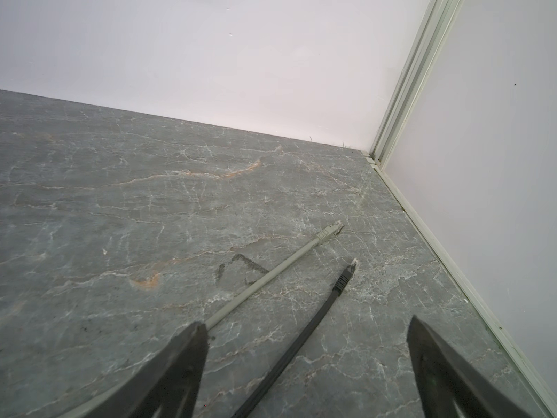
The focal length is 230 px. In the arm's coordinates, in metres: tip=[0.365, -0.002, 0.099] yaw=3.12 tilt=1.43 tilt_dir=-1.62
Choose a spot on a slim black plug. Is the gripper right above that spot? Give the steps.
Slim black plug: at (346, 277)
Spot straight below the gripper: (275, 412)
Error right in the picture: about 0.056 m
Error up in the picture: about 0.093 m
Picture right, in the arm's axes = (cos(yaw), sin(yaw)) = (cos(3.12), sin(3.12)) = (-1.000, 0.022)
Picture up, in the arm's axes = (-sin(yaw), cos(yaw)) = (-0.022, -1.000)
Move = error right * picture right + error up * picture up = 0.056 * (-1.000, 0.022) + 0.093 * (-0.022, -1.000) = (-0.058, -0.092) m
Goal = tip + move = (0.365, -0.002) + (-0.058, -0.092) = (0.307, -0.094) m
Length of the move = sqrt((-0.058)^2 + (-0.092)^2) = 0.109 m
Lined up (within 0.02 m)? 0.109 >= 0.02, so no
